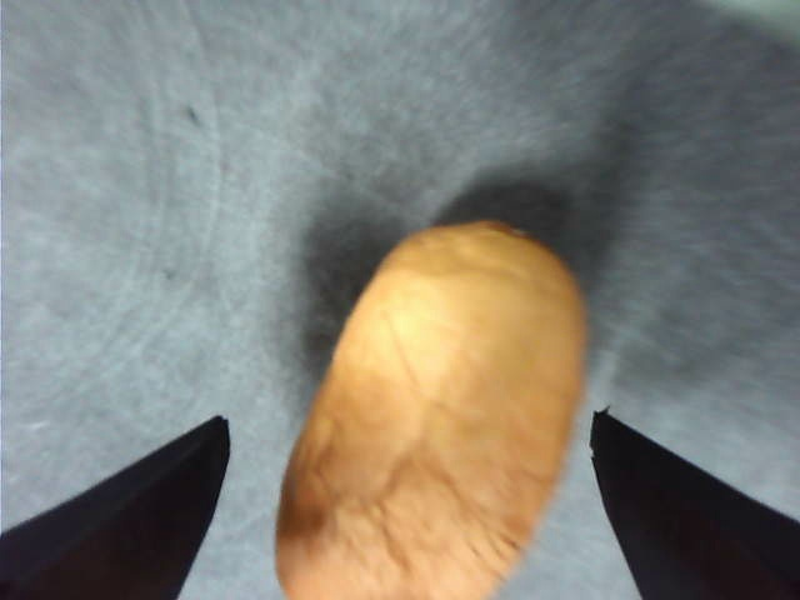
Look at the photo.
[request] the depth at the orange-brown potato at column 438, row 426? Don't use digits.
[reply] ten centimetres
